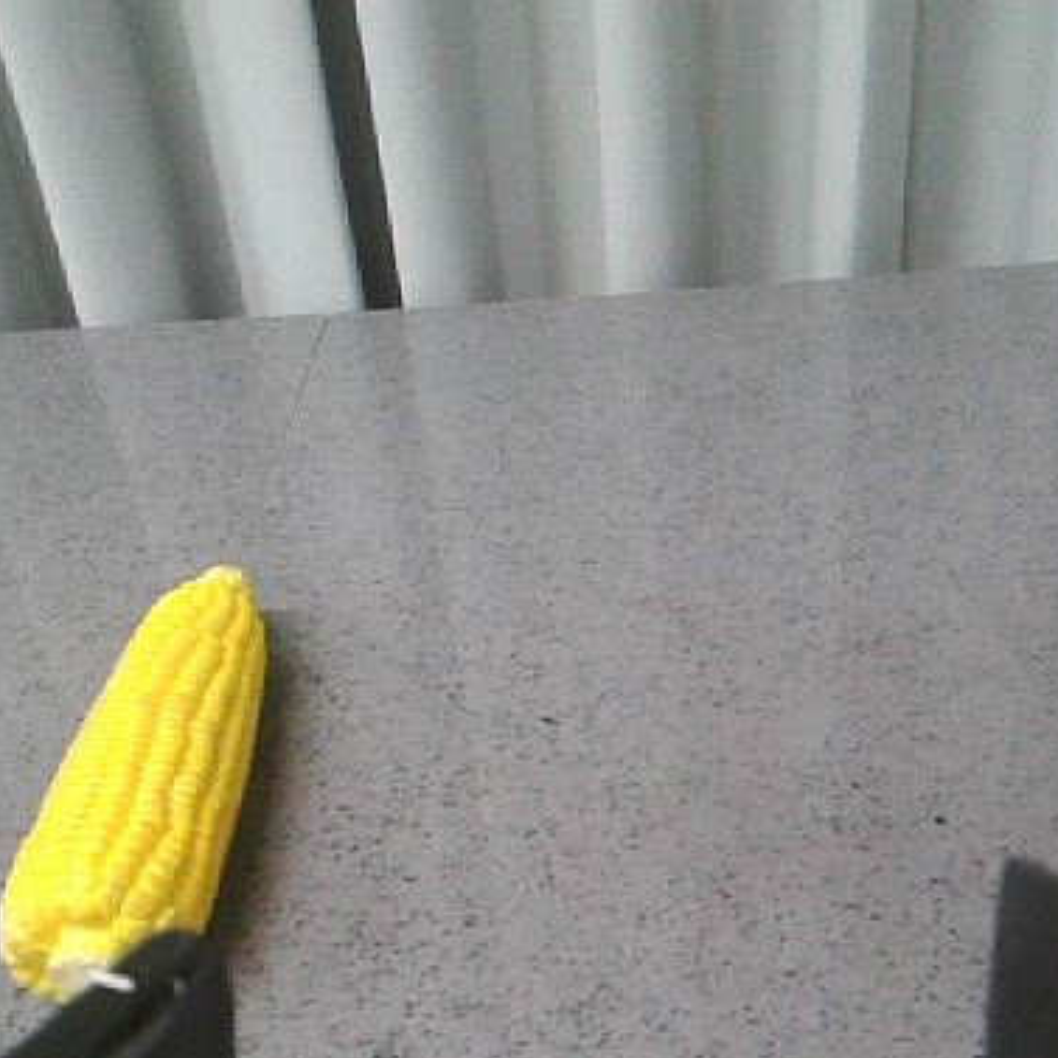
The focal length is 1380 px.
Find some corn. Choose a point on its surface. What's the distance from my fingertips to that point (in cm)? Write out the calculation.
Where the fingertips would meet: at (627, 1020), depth: about 11.7 cm
Corn: at (124, 854), depth: about 34.2 cm
Forward = object depth - fingertip depth = 34.2 - 11.7 = 22.5 cm
Right of the fingertips: about -11.8 cm
Down from the fingertips: about 2.1 cm
Straight-line distance = sqrt(forward^2 + right^2 + down^2) = sqrt(22.5^2 + (-11.8)^2 + 2.1^2) = 25.5 cm
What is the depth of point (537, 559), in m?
0.53
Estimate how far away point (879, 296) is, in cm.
71.3
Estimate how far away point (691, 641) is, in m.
0.48
